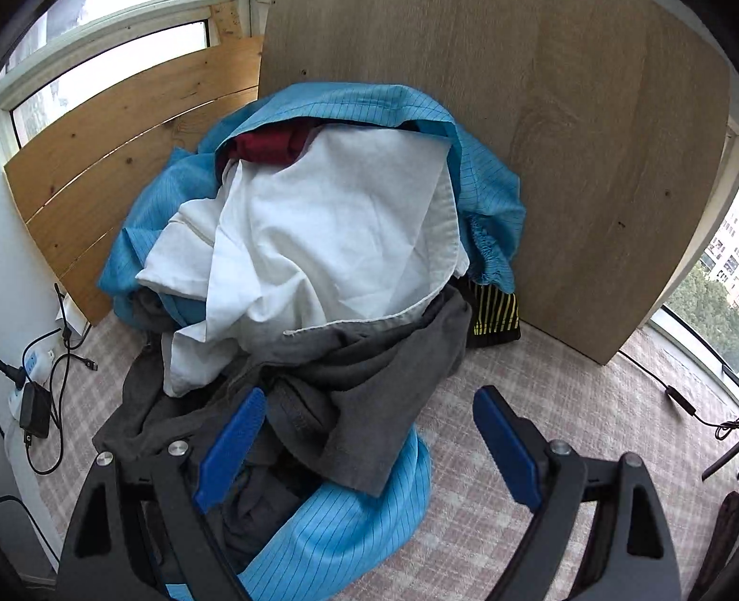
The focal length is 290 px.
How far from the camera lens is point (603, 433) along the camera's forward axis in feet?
0.689

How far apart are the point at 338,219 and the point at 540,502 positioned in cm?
17.3

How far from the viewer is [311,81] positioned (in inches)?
10.88

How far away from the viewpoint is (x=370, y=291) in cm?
17.4

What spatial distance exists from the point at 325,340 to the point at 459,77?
0.843 ft

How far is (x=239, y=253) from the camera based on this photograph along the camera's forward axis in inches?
6.27

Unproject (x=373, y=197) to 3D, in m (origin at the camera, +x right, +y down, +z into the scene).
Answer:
(0.003, -0.067, 0.182)

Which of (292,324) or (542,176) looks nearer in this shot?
(292,324)

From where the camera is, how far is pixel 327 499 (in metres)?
0.143

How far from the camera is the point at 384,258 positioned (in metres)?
0.180

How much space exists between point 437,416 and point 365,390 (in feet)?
0.398

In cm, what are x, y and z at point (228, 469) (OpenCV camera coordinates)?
(-4.3, 5.1, 7.0)

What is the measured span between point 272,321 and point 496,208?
0.184 m

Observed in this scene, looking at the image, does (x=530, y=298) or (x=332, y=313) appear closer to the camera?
(x=332, y=313)

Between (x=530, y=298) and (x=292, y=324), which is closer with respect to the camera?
(x=292, y=324)

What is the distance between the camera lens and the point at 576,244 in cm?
22.4

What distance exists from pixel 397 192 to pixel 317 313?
9.2cm

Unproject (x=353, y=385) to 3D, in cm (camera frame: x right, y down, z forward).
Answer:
(-0.9, 4.5, 15.0)

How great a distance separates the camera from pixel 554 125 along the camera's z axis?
183 millimetres

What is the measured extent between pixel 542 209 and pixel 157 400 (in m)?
0.401

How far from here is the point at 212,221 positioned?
192 millimetres

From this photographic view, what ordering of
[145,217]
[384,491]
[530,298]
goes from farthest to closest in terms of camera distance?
[530,298] > [145,217] > [384,491]

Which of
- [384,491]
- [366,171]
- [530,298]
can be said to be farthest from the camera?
[530,298]
